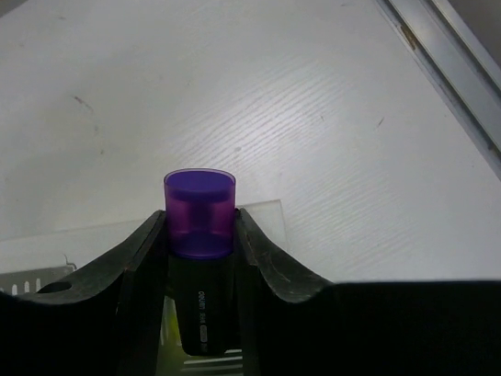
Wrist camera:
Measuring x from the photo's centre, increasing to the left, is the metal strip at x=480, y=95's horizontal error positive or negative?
negative
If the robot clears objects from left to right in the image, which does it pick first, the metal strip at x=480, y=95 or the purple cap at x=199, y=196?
the purple cap
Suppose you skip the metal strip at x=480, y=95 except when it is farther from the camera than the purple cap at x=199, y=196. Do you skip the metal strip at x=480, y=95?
no
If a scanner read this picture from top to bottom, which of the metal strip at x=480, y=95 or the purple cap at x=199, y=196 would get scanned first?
the metal strip
